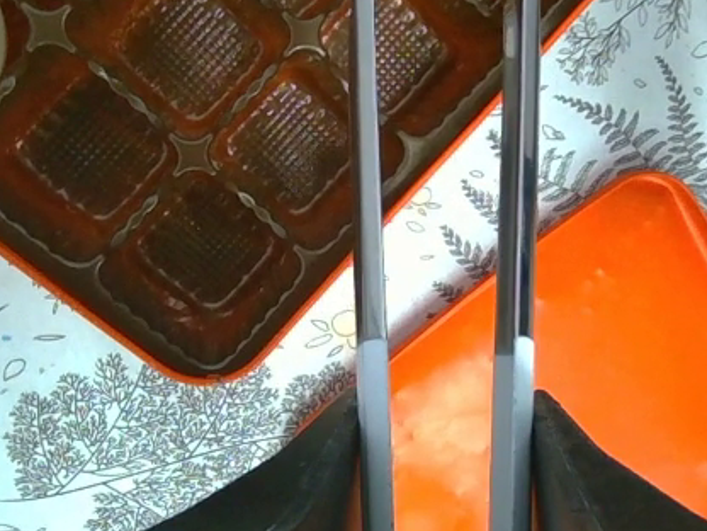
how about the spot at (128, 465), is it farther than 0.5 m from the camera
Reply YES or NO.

NO

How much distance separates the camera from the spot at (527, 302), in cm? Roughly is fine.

12 cm

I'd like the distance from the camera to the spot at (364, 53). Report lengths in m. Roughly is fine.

0.14 m

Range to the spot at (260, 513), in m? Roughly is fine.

0.09 m

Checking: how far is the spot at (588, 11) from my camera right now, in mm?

258 mm

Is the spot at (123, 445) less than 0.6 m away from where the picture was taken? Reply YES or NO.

YES

